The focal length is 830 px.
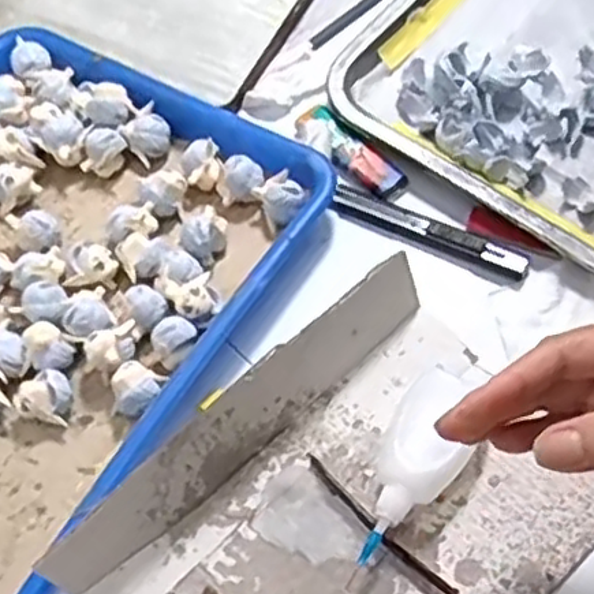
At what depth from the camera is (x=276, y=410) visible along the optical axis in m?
0.42

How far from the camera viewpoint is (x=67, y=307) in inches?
18.07

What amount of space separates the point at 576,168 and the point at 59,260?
0.980ft

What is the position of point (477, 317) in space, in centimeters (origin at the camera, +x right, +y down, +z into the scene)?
(10.1, 1.2, 45.8)

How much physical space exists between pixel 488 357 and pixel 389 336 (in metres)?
0.06

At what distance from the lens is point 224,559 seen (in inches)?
15.72

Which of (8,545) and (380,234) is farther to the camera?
(380,234)

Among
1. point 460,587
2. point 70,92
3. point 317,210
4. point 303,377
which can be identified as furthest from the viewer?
point 70,92

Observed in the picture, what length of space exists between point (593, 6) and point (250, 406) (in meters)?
0.34

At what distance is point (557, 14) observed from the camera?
0.54 m

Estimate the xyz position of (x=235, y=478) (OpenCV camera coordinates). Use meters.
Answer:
(-0.031, 0.094, 0.423)

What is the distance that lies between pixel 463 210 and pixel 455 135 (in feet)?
0.15

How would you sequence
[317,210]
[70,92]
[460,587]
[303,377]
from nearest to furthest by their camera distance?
1. [460,587]
2. [303,377]
3. [317,210]
4. [70,92]

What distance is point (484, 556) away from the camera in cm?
39.0

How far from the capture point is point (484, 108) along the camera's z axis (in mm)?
509

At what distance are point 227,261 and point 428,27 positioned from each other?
0.659ft

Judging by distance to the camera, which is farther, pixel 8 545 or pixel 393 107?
pixel 393 107

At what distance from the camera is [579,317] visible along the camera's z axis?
1.497ft

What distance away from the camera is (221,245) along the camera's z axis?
1.625 feet

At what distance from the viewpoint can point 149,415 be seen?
42.2 centimetres

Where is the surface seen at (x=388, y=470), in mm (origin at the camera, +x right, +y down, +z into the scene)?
(44, 84, 393)

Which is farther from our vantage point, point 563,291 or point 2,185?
point 2,185

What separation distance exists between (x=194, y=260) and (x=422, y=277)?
0.13 meters
